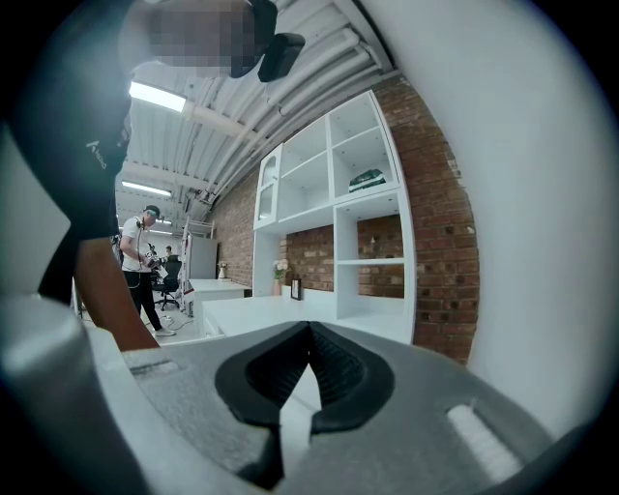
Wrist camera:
depth gap the spot at pixel (227,154) vs the spot at pixel (324,275) (m): 0.77
pixel of the brick wall: (434,232)
